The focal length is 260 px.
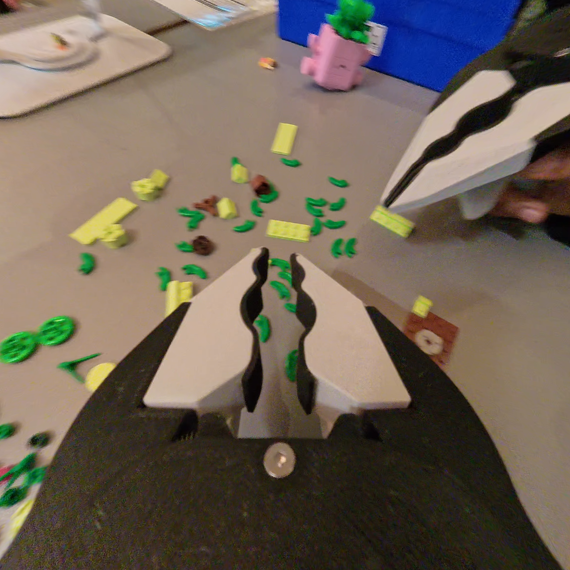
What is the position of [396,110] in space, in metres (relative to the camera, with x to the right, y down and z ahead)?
(0.134, -0.211, 0.314)

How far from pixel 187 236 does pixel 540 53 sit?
0.240m

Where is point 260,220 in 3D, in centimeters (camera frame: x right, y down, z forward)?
(-2.1, -5.5, 22.1)

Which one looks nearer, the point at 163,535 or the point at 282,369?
the point at 163,535

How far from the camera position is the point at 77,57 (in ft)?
0.998

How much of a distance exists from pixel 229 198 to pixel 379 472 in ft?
0.729

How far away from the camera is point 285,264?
0.199 meters

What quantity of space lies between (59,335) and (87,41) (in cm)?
38.7

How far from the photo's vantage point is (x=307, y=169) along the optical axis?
0.836ft

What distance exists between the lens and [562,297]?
204 mm

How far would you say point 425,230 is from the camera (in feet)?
0.745

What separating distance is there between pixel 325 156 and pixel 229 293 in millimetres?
221

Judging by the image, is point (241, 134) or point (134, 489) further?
point (241, 134)

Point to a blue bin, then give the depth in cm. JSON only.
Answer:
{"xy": [412, 15], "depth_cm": 29.4}

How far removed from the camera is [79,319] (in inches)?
6.78

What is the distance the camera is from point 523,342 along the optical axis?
7.26 inches

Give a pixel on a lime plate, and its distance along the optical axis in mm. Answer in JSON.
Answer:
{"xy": [391, 221], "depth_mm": 225}

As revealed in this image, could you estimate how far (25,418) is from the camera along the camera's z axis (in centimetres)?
14.5

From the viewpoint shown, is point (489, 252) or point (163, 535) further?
point (489, 252)
